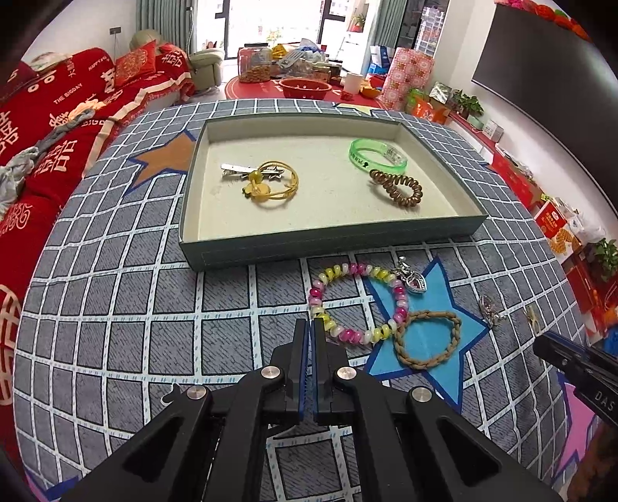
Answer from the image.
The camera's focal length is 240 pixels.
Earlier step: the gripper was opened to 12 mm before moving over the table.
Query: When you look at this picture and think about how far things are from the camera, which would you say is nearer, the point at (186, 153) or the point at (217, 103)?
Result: point at (186, 153)
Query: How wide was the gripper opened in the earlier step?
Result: The gripper was opened to 12 mm.
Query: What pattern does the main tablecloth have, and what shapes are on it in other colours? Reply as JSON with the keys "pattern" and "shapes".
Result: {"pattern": "grid", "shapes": "stars"}
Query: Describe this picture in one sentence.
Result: A black robot gripper reaches over a table with a beaded bracelet, a braided band and a shallow box holding hair ties and a clip, in a living room with red-covered seating.
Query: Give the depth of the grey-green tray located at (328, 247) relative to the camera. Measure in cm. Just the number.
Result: 17.9
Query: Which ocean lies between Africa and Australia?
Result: The Indian Ocean
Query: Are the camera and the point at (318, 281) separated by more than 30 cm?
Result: Nope.
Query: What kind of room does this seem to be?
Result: A living room
